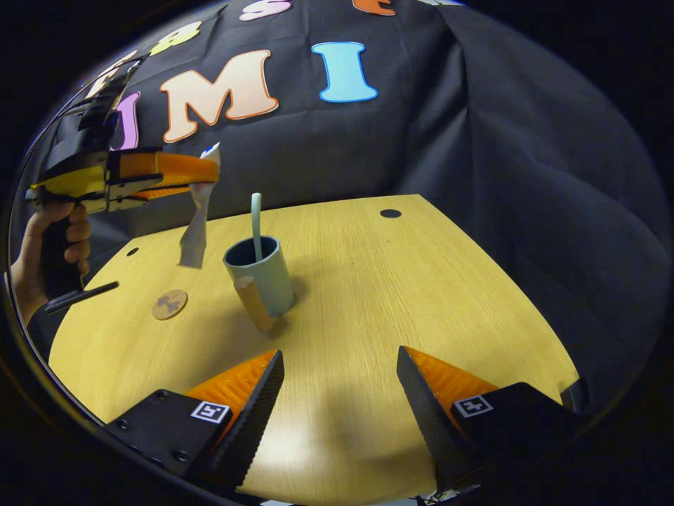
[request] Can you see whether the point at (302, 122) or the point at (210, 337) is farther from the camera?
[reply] point at (302, 122)
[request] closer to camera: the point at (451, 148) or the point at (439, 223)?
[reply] point at (439, 223)
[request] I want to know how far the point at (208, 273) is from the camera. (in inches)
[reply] 16.3
